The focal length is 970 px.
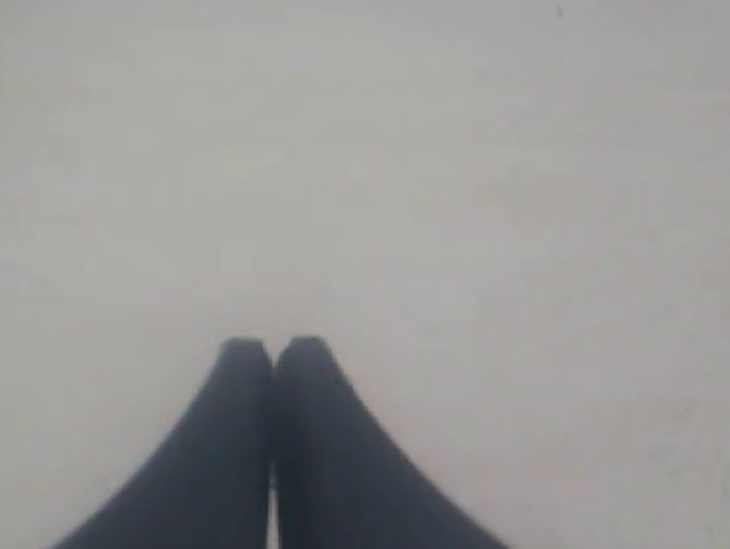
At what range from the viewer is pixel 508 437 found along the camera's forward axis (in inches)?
13.71

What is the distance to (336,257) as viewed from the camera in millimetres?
415

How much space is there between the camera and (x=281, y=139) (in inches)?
18.95

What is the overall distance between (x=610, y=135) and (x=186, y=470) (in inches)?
17.53

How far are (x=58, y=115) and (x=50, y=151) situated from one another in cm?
3.3

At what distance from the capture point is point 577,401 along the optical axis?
36.2 cm

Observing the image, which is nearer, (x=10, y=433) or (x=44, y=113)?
(x=10, y=433)

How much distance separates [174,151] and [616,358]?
0.226m

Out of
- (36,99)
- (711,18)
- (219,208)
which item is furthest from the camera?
(711,18)

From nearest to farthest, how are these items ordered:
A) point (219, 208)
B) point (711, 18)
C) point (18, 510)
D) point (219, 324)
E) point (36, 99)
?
1. point (18, 510)
2. point (219, 324)
3. point (219, 208)
4. point (36, 99)
5. point (711, 18)

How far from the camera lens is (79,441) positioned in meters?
0.336

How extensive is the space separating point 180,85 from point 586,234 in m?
0.228

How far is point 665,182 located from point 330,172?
0.516 ft

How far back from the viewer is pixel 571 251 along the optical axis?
42.7cm

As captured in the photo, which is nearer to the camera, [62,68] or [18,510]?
[18,510]

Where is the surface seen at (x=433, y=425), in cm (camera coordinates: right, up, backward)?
(2.3, -5.2, -35.0)

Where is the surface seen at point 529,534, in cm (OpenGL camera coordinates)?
(5.0, -7.9, -31.9)

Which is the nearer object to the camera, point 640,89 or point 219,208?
point 219,208

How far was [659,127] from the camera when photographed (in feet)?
1.666

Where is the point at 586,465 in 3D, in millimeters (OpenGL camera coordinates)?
(73, -62, -342)

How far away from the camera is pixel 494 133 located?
0.496m

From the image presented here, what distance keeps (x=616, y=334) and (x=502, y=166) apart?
0.383 ft

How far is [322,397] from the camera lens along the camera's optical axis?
0.325 ft
